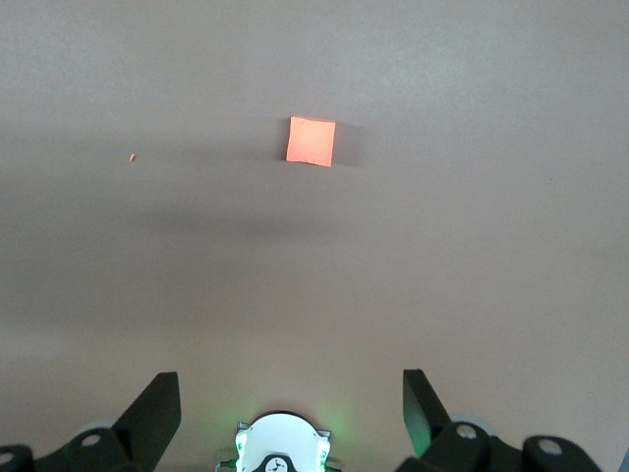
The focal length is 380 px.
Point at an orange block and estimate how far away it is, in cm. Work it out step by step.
Position in the image: (311, 142)
Endpoints: (289, 138), (332, 144)
Size in the image = √((332 - 289)² + (144 - 138)²) = 43 px
Physical size ≈ 6.0 cm
Distance from the camera = focal length × physical size / size in the image = 380 × 6.0 / 43 = 53.0 cm
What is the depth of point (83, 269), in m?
0.665
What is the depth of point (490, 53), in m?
0.525
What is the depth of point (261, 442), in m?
0.699
